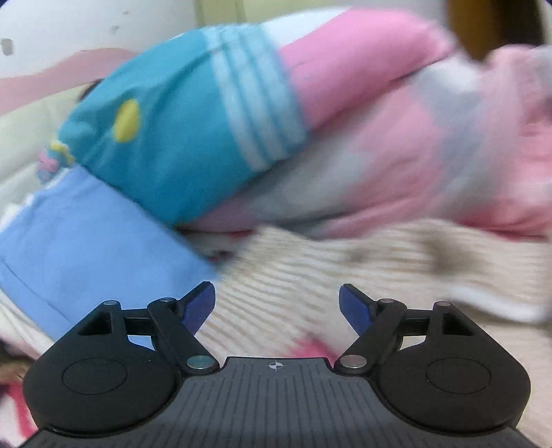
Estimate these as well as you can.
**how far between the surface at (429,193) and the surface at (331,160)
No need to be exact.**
distance from the surface at (429,193) to the surface at (331,160) is roughly 14cm

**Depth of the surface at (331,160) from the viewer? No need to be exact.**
The camera sees the surface at (331,160) at a depth of 32cm.

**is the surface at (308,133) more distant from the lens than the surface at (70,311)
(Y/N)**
Y

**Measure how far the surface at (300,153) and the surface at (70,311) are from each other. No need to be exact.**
The surface at (70,311) lies at a distance from the surface at (300,153) of about 33cm.

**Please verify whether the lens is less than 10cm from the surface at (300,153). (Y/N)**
N

